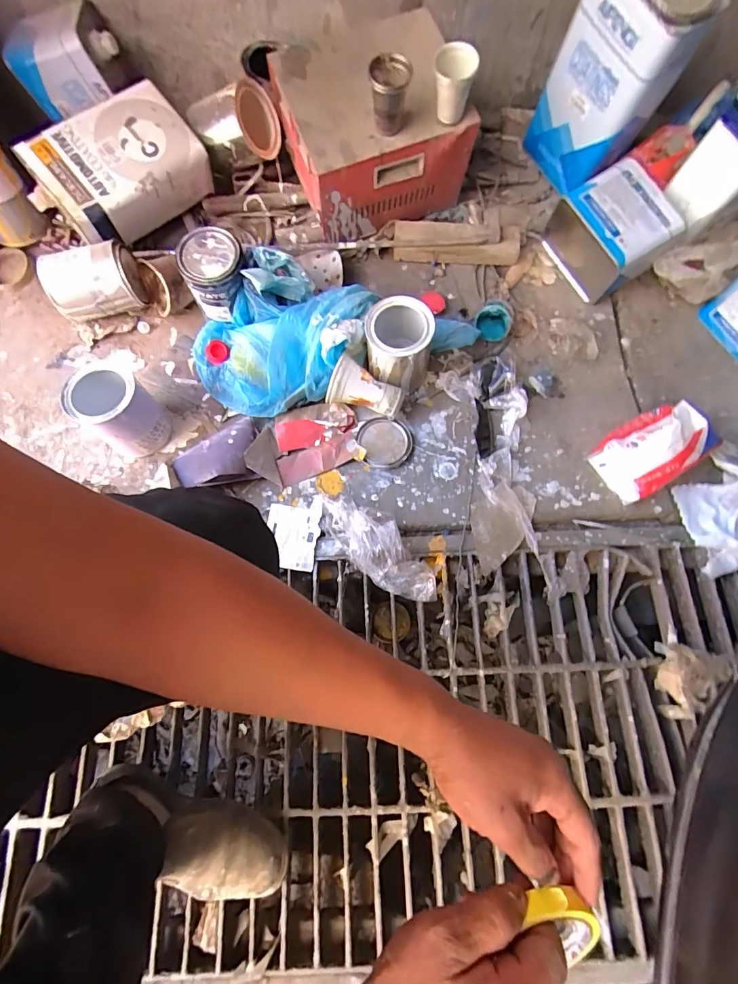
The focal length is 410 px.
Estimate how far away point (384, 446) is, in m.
0.711
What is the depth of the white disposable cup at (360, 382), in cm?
70.1
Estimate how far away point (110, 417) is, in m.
0.617
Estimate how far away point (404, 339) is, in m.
0.646
